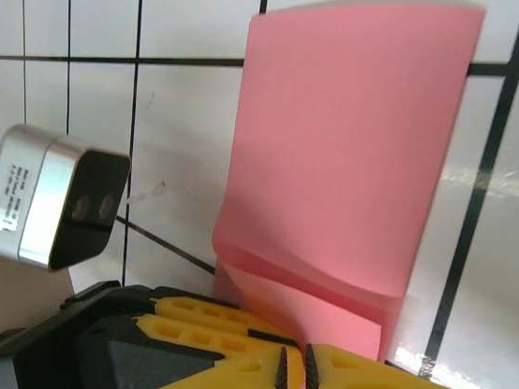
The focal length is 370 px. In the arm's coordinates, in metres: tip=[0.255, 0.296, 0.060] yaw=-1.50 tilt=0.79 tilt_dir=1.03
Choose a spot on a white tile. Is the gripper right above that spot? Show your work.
White tile: pixel (515, 352)
Spot straight below the gripper: (384, 319)
Error right in the picture ≈ 0.040 m
Error up in the picture ≈ -0.003 m
Picture right, in the arm's axes = (cos(yaw), sin(yaw)) = (cos(-1.50), sin(-1.50)) = (0.071, -0.997)
Picture up, in the arm's axes = (-sin(yaw), cos(yaw)) = (0.997, 0.071)
Move = error right × picture right + error up × picture up = 0.040 × (0.071, -0.997) + (-0.003) × (0.997, 0.071) = (0.000, -0.040) m
Goal = tip + move = (0.255, 0.296) + (0.000, -0.040) = (0.255, 0.256) m
Distance to move = √(0.000² + (-0.040)²) = 0.040 m
Lined up (within 0.02 m)? 0.040 ≥ 0.02, so no
